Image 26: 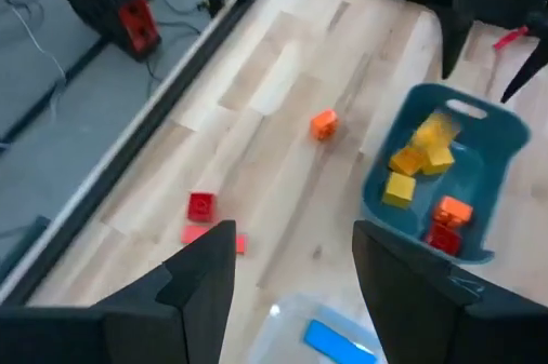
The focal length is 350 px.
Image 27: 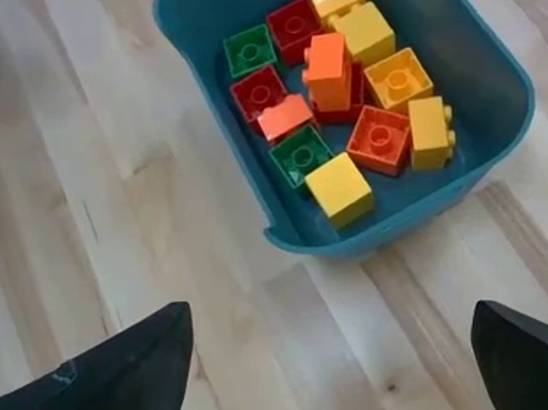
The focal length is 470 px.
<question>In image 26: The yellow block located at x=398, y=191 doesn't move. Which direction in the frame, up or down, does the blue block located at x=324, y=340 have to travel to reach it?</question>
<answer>Up.</answer>
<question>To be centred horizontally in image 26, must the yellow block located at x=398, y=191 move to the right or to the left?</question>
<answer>Left.</answer>
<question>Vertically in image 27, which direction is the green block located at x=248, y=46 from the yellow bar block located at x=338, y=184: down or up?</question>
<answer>Up.</answer>
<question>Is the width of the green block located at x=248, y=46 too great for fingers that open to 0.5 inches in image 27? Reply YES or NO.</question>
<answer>YES.</answer>
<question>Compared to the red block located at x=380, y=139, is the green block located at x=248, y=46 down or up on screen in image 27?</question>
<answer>Up.</answer>
